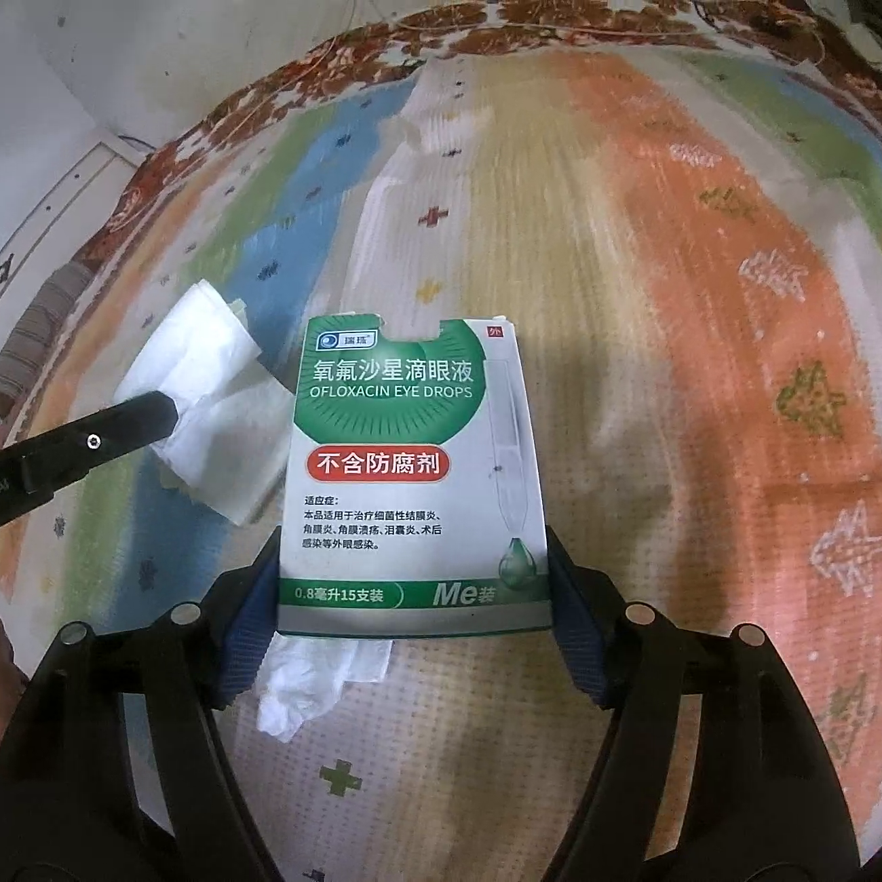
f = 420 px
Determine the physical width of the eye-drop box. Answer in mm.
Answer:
68 mm
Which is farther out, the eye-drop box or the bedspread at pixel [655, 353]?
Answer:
The bedspread
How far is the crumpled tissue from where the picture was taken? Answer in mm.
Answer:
136 mm
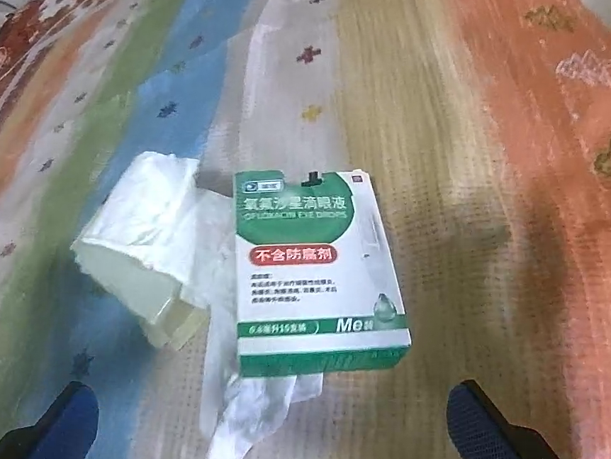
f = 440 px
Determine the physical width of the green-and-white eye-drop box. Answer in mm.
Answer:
70 mm
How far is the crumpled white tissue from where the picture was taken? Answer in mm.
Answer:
176 mm
